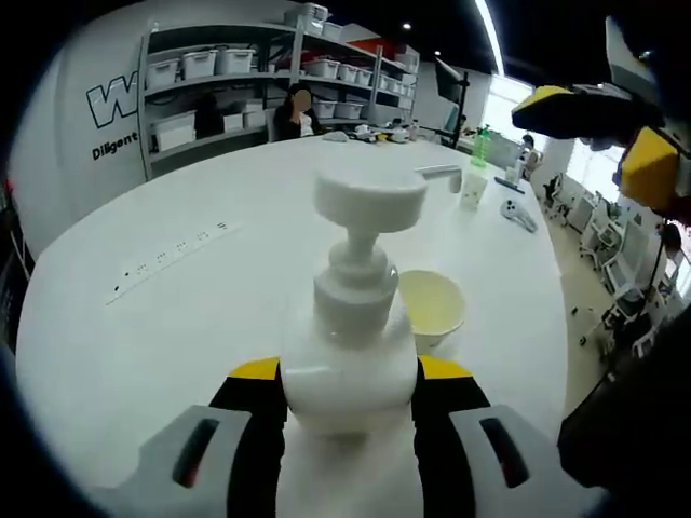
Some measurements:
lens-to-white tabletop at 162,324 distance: 203 millimetres.
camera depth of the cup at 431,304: 191 millimetres.
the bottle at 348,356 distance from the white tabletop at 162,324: 262 millimetres.
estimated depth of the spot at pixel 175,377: 160 millimetres.
